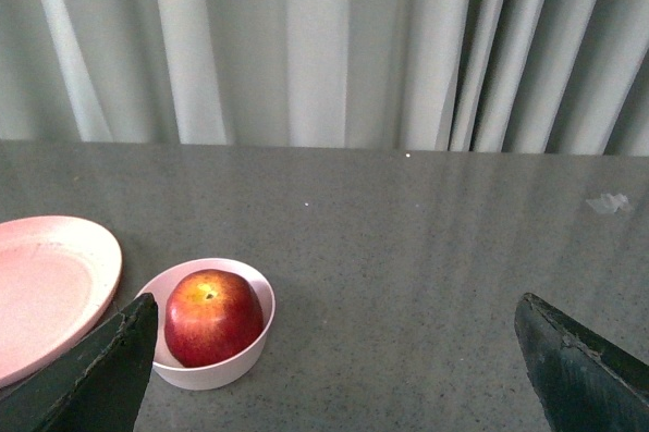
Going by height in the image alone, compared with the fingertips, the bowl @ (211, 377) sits lower.
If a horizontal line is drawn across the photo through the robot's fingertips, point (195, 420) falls below it.
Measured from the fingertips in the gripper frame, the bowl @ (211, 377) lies 8 centimeters left, 21 centimeters down and 15 centimeters forward.
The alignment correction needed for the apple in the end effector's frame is 8 centimeters left and 17 centimeters down.
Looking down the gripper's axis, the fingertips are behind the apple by 17 centimeters.
